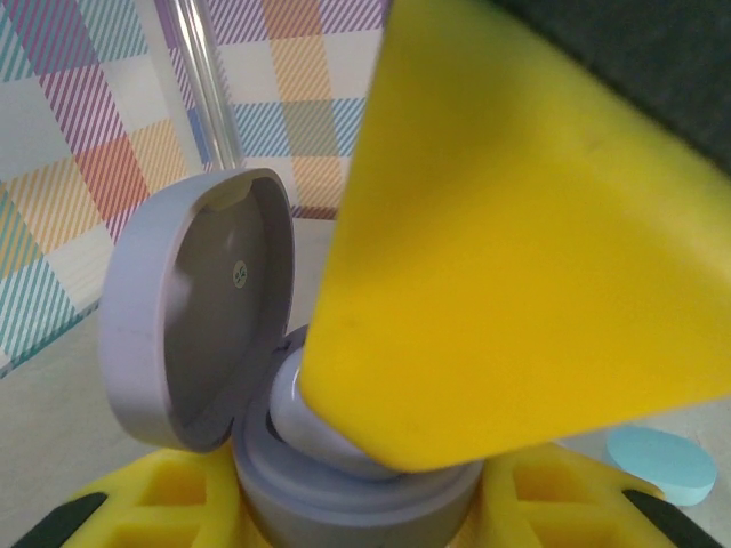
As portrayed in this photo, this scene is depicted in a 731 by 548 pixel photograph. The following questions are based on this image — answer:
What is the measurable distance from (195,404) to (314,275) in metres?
0.49

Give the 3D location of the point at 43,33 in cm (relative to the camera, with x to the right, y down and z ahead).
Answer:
(-34.8, -26.7, 49.0)

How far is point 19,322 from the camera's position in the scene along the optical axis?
48.8cm

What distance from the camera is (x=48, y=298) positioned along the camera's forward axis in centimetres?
51.6

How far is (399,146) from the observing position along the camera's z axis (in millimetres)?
28

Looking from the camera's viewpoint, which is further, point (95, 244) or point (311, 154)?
point (311, 154)

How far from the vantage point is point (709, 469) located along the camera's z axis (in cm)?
27.0

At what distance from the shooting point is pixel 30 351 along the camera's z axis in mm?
500

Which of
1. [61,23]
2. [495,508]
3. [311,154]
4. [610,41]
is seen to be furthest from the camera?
[311,154]

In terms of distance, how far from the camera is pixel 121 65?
58.6 centimetres

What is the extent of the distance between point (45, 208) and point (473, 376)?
0.60 metres

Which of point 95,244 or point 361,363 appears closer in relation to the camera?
point 361,363

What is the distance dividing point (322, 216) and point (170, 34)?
0.36 m

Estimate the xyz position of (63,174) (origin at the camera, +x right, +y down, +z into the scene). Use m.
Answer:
(-0.348, -0.119, 0.523)

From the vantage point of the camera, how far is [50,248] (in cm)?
51.6

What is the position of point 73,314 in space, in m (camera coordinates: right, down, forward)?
(-0.351, 0.048, 0.546)

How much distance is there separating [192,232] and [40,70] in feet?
1.90

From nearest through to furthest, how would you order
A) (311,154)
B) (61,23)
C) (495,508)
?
(495,508), (61,23), (311,154)

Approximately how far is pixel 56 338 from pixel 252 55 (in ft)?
1.57

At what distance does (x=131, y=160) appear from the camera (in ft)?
2.01

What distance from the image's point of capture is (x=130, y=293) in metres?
0.05

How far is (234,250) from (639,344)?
0.07m

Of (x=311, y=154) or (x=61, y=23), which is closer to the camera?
(x=61, y=23)
